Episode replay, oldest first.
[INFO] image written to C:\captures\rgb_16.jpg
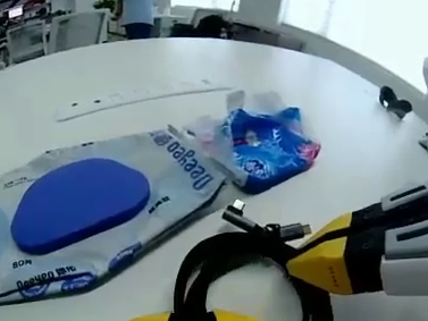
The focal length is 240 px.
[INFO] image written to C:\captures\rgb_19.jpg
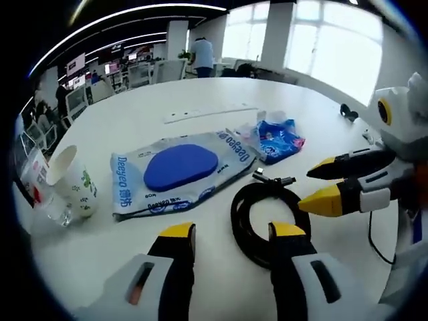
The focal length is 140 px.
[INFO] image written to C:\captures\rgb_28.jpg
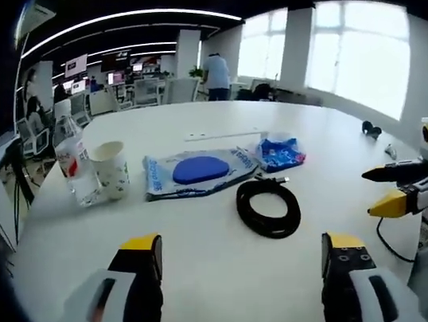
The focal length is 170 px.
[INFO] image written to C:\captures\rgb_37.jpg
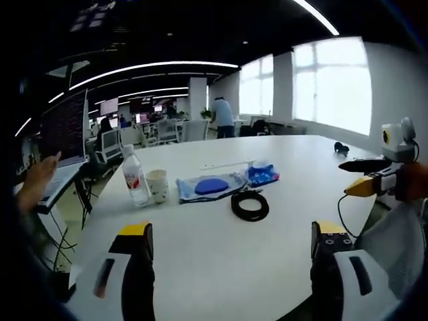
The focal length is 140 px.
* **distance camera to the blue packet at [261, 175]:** 51.5 centimeters
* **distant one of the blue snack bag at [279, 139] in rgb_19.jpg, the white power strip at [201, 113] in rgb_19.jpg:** the white power strip
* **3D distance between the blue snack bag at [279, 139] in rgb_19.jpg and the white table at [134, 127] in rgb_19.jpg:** 33.9 centimeters
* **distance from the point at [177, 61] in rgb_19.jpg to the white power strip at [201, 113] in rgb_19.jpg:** 145.4 centimeters
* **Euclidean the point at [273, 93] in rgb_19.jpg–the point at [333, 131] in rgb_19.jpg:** 38.4 centimeters
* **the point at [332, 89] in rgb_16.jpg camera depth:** 66.0 centimeters
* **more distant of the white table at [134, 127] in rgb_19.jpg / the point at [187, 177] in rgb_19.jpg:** the white table at [134, 127] in rgb_19.jpg
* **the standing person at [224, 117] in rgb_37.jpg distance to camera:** 311.5 centimeters
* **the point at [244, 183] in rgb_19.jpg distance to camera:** 19.8 centimeters
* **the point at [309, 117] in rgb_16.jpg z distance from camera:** 39.3 centimeters
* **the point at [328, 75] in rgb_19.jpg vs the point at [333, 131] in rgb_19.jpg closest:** the point at [333, 131] in rgb_19.jpg
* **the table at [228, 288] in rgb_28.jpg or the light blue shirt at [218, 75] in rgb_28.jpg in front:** the table
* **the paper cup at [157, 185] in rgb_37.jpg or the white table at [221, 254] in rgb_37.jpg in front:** the white table
